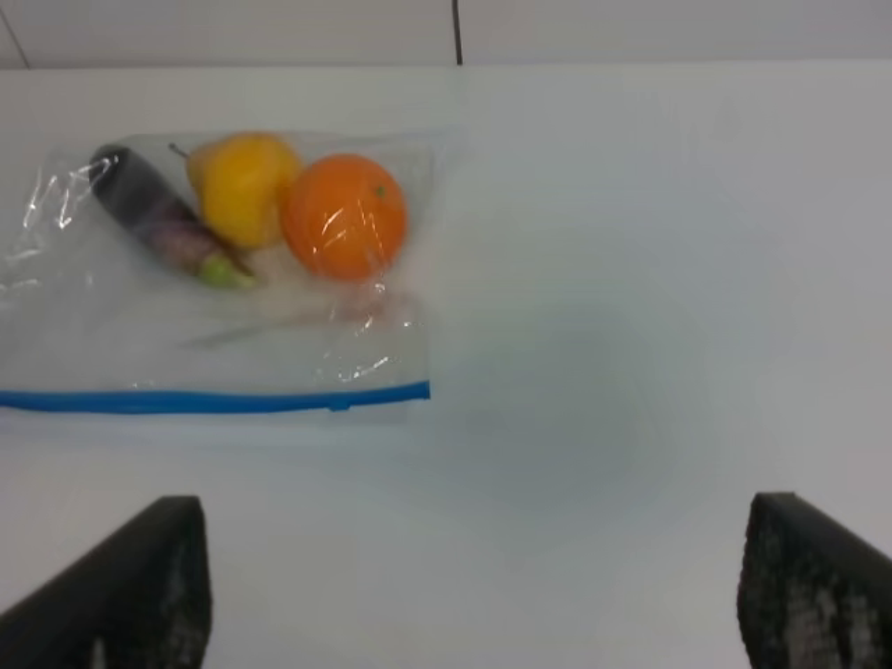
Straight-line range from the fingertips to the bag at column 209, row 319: 431 millimeters.
